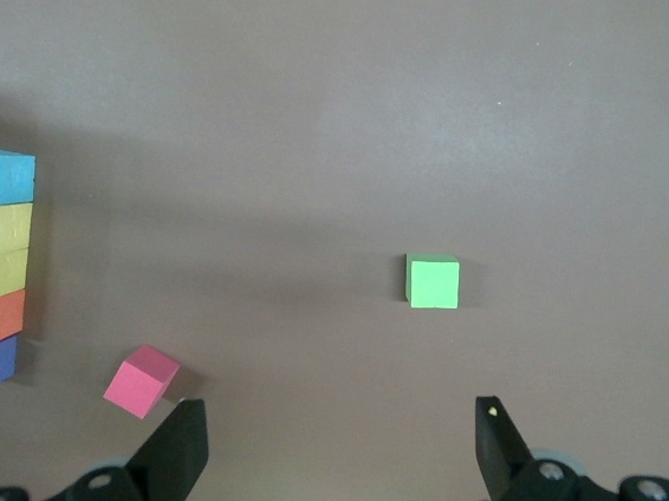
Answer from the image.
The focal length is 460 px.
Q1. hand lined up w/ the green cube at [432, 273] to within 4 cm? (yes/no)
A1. no

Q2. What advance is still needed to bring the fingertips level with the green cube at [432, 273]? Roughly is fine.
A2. about 40 cm

